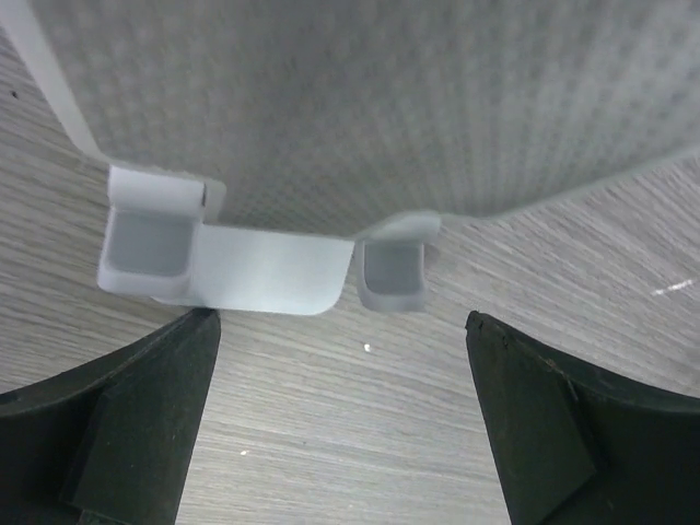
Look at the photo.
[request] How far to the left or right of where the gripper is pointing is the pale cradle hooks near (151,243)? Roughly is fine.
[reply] Should be 3 cm left.
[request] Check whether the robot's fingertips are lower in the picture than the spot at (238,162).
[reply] Yes.
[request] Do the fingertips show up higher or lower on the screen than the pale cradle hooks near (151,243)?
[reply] The fingertips are lower in the photo.
